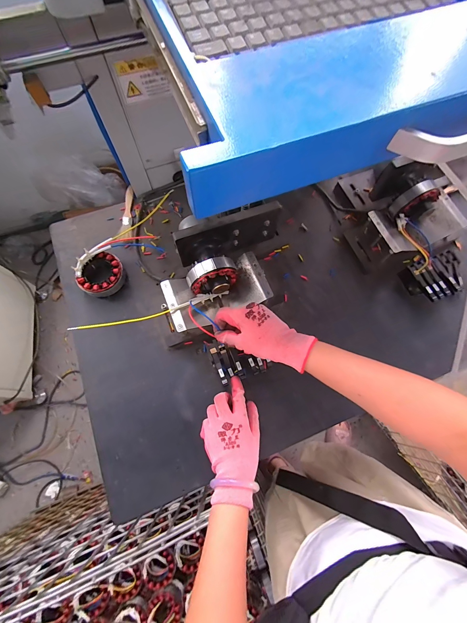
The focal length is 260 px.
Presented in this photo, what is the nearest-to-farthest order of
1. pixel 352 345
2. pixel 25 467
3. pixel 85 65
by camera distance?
1. pixel 85 65
2. pixel 352 345
3. pixel 25 467

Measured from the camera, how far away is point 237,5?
10.01 inches

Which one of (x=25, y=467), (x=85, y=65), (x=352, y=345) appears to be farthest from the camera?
(x=25, y=467)

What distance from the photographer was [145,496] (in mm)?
420

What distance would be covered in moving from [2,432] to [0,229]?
1.104 m

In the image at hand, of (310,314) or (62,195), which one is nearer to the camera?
(310,314)

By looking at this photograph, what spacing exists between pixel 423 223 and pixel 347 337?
0.299m

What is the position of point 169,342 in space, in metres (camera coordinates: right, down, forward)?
(-0.118, 0.058, 0.489)

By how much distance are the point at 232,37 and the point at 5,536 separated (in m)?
1.281

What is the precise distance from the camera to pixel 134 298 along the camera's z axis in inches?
20.85

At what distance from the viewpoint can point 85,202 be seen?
45.58 inches

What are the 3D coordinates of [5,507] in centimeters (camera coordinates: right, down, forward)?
(-92.3, 79.6, 106.8)

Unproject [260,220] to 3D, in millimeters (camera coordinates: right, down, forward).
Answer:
(48, -162, 468)

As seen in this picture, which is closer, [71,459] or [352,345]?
[352,345]

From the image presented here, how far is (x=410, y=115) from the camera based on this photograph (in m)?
0.204

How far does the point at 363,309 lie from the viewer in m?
0.531

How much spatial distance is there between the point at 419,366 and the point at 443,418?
0.864 ft

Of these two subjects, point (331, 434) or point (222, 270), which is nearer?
point (222, 270)

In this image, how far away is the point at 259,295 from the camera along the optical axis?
18.59 inches

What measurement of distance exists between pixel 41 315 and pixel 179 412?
120.8cm

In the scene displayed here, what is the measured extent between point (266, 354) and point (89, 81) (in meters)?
0.476

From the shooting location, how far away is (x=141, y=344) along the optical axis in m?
0.500

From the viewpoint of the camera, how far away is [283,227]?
0.590 metres
